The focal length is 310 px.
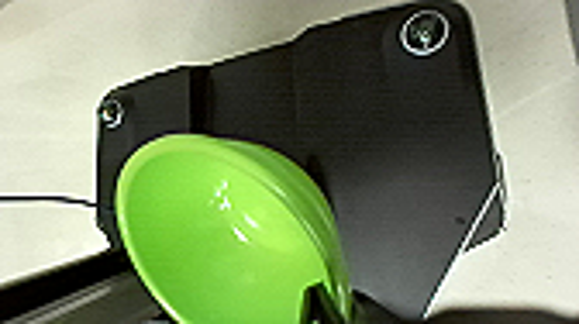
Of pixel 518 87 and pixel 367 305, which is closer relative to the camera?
pixel 367 305

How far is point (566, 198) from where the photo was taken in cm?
57.1

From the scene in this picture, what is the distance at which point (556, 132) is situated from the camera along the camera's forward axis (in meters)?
0.57

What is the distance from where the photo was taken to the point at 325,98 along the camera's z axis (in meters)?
0.42

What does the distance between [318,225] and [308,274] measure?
4.4 centimetres

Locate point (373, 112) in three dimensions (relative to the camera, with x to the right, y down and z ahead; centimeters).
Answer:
(11.0, -6.5, 40.4)

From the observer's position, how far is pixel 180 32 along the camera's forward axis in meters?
0.87

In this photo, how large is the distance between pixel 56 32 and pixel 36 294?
116.2 centimetres

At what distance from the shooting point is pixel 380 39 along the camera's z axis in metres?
0.41

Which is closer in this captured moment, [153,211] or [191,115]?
[153,211]

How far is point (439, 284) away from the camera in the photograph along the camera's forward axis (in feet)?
1.18

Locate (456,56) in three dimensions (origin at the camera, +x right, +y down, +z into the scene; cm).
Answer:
(20.2, -12.7, 37.5)

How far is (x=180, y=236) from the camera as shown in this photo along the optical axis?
176 millimetres

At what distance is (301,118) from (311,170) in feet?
0.24

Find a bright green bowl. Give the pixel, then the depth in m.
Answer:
[215, 232], 0.184 m

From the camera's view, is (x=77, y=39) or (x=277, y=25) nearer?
(x=277, y=25)

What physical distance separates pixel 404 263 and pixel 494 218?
114 mm

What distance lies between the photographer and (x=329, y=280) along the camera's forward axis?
0.14 m
